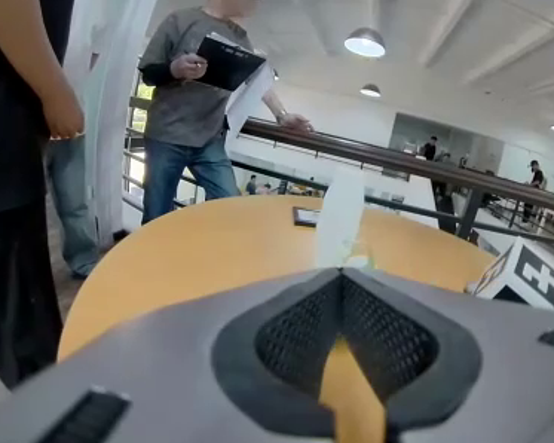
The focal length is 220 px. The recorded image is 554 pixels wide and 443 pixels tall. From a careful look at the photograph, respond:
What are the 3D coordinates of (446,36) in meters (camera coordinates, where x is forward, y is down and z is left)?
(1.642, -2.265, -2.047)

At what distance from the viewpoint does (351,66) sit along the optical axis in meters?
3.267

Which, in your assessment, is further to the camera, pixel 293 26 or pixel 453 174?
pixel 293 26

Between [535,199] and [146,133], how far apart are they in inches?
53.11

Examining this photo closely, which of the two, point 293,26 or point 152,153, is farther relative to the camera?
point 293,26

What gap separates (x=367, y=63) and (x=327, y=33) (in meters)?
1.082

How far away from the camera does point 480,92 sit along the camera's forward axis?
252.4 centimetres

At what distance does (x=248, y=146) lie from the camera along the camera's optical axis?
4.746 m

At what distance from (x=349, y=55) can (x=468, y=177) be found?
13.059 ft

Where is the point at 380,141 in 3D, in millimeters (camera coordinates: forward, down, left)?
(3660, -1438, -1905)

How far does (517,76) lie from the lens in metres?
1.624

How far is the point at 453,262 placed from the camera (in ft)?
1.250

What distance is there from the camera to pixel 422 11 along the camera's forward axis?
1.460m

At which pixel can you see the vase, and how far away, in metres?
[342, 217], 0.253 metres

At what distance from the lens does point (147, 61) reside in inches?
22.89

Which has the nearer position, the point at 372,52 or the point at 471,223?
the point at 471,223

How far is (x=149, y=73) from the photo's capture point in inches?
23.71

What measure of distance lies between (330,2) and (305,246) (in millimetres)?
2975
